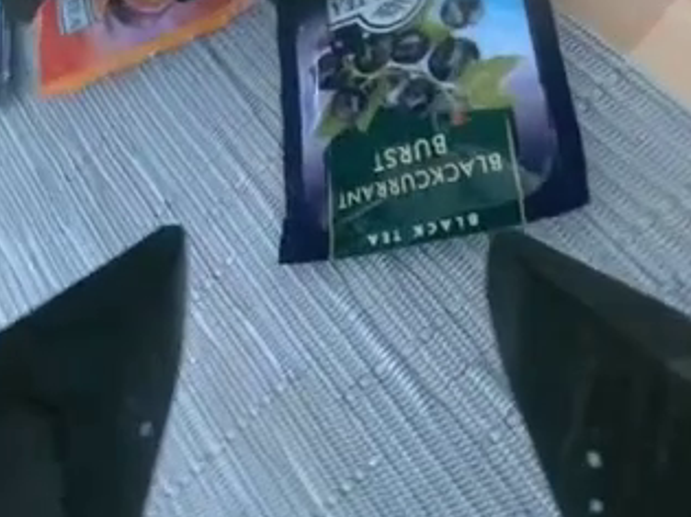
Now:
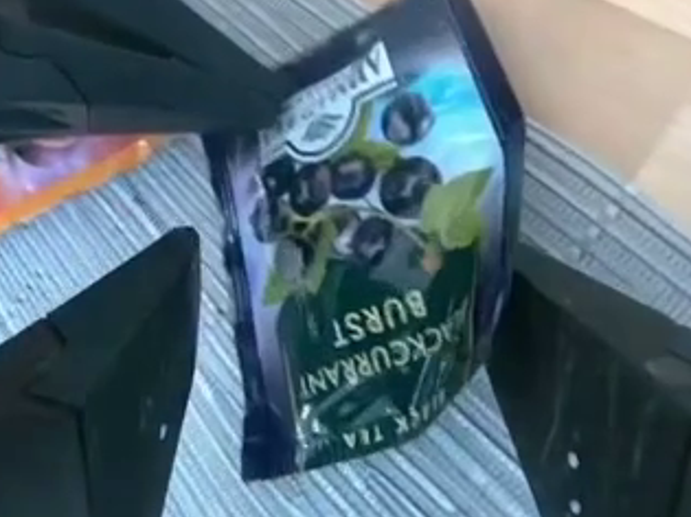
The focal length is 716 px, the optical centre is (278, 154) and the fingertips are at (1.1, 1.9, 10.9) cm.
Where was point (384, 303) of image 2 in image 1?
[416, 142]
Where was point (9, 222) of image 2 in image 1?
[100, 74]
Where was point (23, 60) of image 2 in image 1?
out of view
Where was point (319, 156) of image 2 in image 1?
[385, 29]
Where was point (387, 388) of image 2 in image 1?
[412, 204]
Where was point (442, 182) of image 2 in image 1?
[479, 59]
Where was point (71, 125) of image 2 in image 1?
out of view
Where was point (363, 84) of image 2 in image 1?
out of view
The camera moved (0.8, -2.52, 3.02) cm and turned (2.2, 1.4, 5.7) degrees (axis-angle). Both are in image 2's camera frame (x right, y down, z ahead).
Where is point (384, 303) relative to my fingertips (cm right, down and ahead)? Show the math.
Same point in image 1: (416, 142)
Lens distortion: small
With the camera's turn undone = (416, 142) rotated by (-2.2, -1.4, -5.7) degrees = (397, 157)
Parallax in y = 157 - 303 = -146 px
Pixels from centre = 157 - 154 = 3 px
Depth = (focal length * move down - pixels from centre * move ahead) / parallax = (716 * (-2.52) - 3 * 3.02) / (-146) = (-1804.32 - 9.06) / (-146) = -1813.38 / (-146) = 12.4 cm
Right of the camera = (x - centre x) * depth / focal length = (384 - 278) * 12.4 / 716 = 1.8 cm
Down from the camera = (y - centre y) * depth / focal length = (303 - 154) * 12.4 / 716 = 2.6 cm
Offset = (right, down, depth) - fingertips = (1.8, 2.6, 12.4) - (1.1, 1.9, 10.9) = (0.7, 0.7, 1.5) cm
Between the fingers? maybe
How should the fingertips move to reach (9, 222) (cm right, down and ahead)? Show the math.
Same point in image 1: (100, 74)
Lens distortion: small
With the camera's turn undone = (100, 74) rotated by (-2.2, -1.4, -5.7) degrees = (76, 120)
Parallax in y = 120 - 222 = -102 px
Pixels from centre = 120 - 154 = -34 px
Depth = (focal length * move down - pixels from centre * move ahead) / parallax = (716 * (-2.52) - (-34) * 3.02) / (-102) = (-1804.32 - (-102.68)) / (-102) = -1701.64 / (-102) = 16.7 cm
Right of the camera = (x - centre x) * depth / focal length = (9 - 278) * 16.7 / 716 = -6.3 cm
Down from the camera = (y - centre y) * depth / focal length = (222 - 154) * 16.7 / 716 = 1.6 cm
Offset = (right, down, depth) - fingertips = (-6.3, 1.6, 16.7) - (1.1, 1.9, 10.9) = (-7.4, -0.3, 5.8) cm
Between the fingers? no
